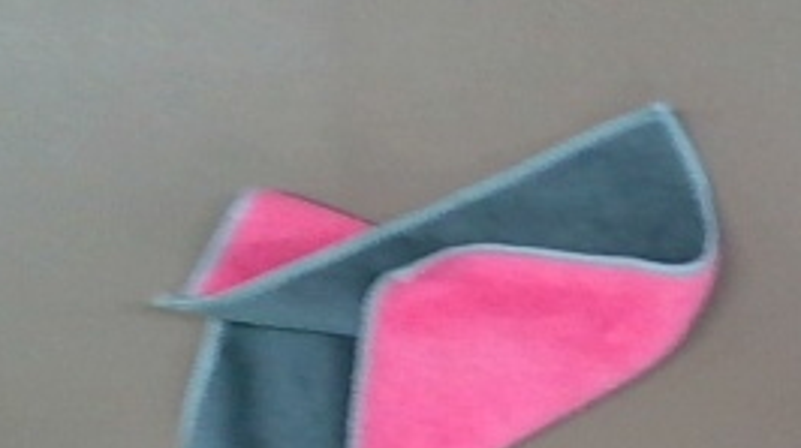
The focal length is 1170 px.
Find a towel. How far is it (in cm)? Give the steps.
Location: (377, 356)
Edges: (191, 382), (716, 273)
Span in the image = sqrt((716 - 191)^2 + (382 - 273)^2) = 536 px
True span ≈ 24.2 cm
Distance from the camera = focal length * true span / span in the image = 1170 * 24.2 / 536 = 52.8 cm
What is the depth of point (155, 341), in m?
0.530
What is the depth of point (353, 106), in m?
0.508
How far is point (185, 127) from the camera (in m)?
0.510
